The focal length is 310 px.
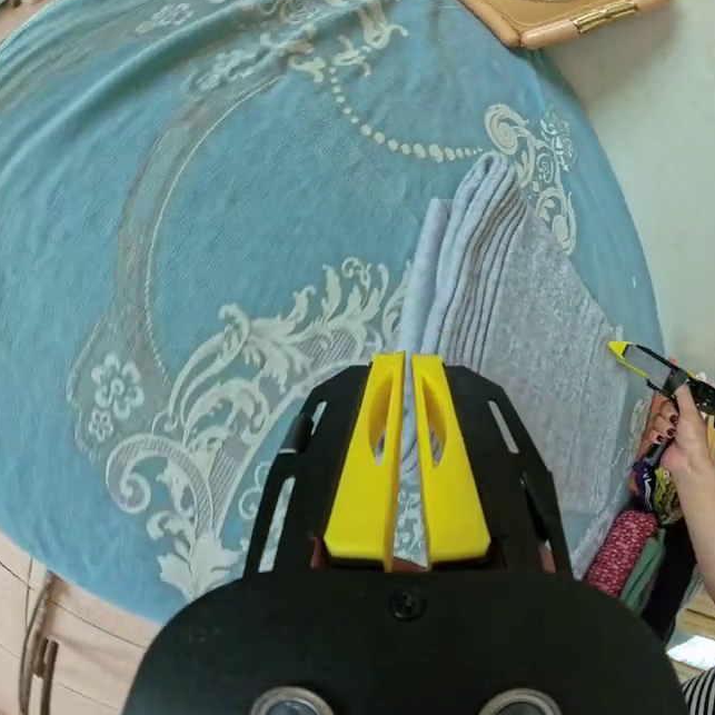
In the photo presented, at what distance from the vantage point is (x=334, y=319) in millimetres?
288

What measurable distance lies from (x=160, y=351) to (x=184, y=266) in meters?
0.069

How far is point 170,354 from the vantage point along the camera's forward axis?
229 mm

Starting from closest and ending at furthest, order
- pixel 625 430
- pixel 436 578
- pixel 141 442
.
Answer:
pixel 436 578 → pixel 141 442 → pixel 625 430

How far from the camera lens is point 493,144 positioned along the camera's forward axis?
36.6 centimetres

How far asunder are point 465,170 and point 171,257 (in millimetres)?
347

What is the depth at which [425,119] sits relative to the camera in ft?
1.036

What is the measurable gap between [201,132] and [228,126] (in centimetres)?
2.5

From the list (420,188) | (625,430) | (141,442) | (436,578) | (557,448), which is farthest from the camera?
(625,430)

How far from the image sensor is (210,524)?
0.242m

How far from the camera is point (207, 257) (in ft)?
0.777

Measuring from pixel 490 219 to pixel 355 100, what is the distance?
0.204 metres

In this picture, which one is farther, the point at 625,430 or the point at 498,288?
the point at 625,430

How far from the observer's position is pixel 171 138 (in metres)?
0.211

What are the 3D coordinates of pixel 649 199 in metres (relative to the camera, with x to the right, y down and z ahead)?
(0.770, -0.450, 0.538)

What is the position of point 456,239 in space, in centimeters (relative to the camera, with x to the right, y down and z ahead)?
(10.3, -12.8, 31.1)

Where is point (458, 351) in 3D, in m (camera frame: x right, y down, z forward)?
(0.109, -0.007, 0.325)

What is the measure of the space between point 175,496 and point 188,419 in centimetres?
6.9

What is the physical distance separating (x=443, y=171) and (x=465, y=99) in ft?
0.500

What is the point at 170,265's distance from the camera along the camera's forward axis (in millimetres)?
225

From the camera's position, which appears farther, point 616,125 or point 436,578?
point 616,125

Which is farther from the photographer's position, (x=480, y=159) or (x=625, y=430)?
(x=625, y=430)

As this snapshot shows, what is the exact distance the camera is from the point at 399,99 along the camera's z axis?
29.9cm
